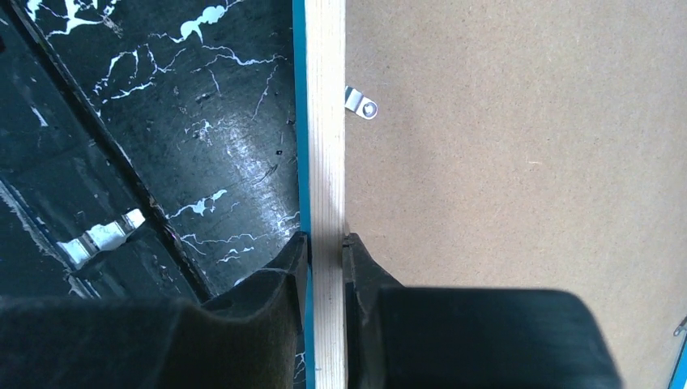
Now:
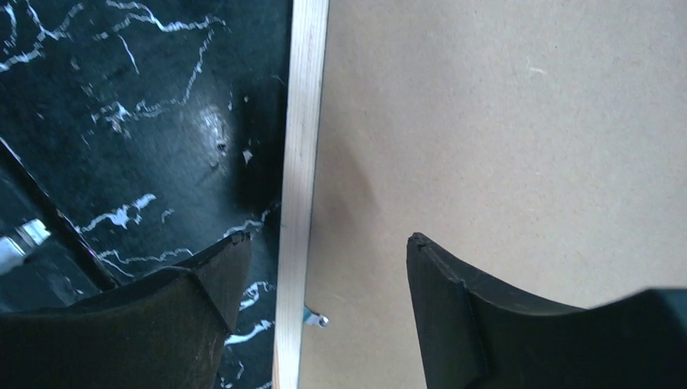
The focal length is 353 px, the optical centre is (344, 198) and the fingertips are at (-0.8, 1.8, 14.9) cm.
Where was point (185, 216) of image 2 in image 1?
[249, 207]
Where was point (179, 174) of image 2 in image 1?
[247, 173]
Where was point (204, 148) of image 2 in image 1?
[267, 153]
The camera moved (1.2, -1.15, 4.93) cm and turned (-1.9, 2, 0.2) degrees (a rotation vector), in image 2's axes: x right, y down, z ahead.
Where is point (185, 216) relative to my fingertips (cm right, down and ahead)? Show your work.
In image 1: (249, 207)
Lens distortion: small
With the camera's turn undone = (249, 207) rotated by (1.9, -2, -0.2) degrees = (236, 196)
Disparity in x = 236 − 185 = 51 px
Pixels from centre = 236 − 344 = -108 px
Depth = (focal length × move right − pixels from centre × move ahead) / disparity = (353 × 1.2 − (-108) × 4.93) / 51 = (423.6 − (-532.44)) / 51 = 956.04 / 51 = 18.7 cm
Right of the camera = (x − centre x) × depth / focal length = (185 − 344) × 18.7 / 353 = -8.4 cm
Down from the camera = (y − centre y) × depth / focal length = (216 − 198) × 18.7 / 353 = 1.0 cm
From the fingertips = (right, down, depth) − fingertips = (-8.4, 1.0, 18.7) − (-0.8, 1.8, 14.9) = (-7.6, -0.8, 3.8) cm
Between the fingers? no
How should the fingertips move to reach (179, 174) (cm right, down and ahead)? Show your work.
In image 1: (247, 173)
Lens distortion: small
With the camera's turn undone = (247, 173) rotated by (1.9, -2, -0.2) degrees = (233, 161)
Disparity in x = 233 − 179 = 54 px
Pixels from centre = 233 − 344 = -111 px
Depth = (focal length × move right − pixels from centre × move ahead) / disparity = (353 × 1.2 − (-111) × 4.93) / 54 = (423.6 − (-547.23)) / 54 = 970.83 / 54 = 18.0 cm
Right of the camera = (x − centre x) × depth / focal length = (179 − 344) × 18.0 / 353 = -8.4 cm
Down from the camera = (y − centre y) × depth / focal length = (174 − 198) × 18.0 / 353 = -1.2 cm
From the fingertips = (right, down, depth) − fingertips = (-8.4, -1.2, 18.0) − (-0.8, 1.8, 14.9) = (-7.6, -3.0, 3.1) cm
Between the fingers? no
